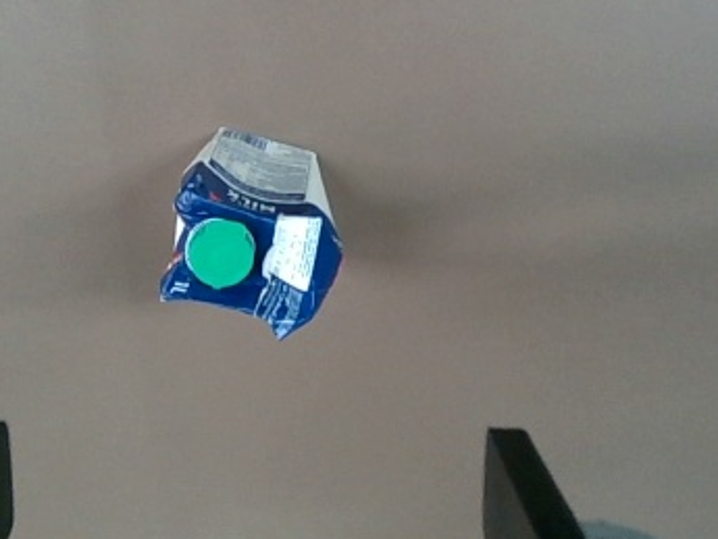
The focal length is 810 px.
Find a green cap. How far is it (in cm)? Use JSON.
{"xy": [217, 250], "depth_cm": 38.8}
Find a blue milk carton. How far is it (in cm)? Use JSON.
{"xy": [254, 229], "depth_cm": 38.9}
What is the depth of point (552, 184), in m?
0.580
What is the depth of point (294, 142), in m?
0.570
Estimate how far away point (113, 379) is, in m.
0.593
